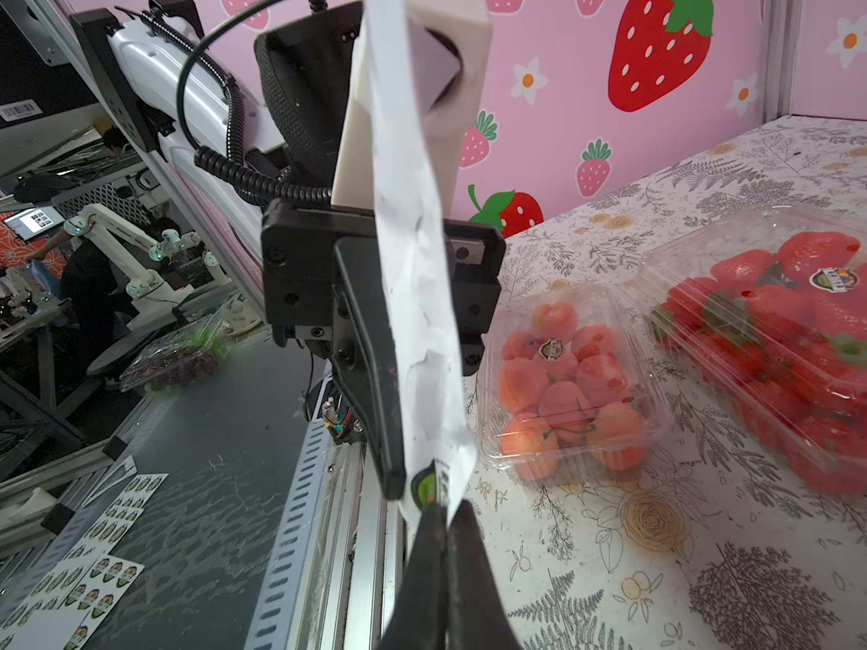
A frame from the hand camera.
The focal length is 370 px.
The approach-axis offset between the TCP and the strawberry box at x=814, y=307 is 6.2 inches.
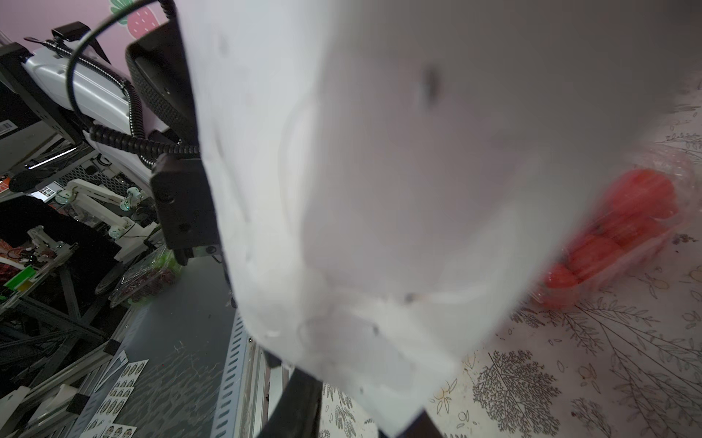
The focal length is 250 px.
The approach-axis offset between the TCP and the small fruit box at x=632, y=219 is 4.7 inches.
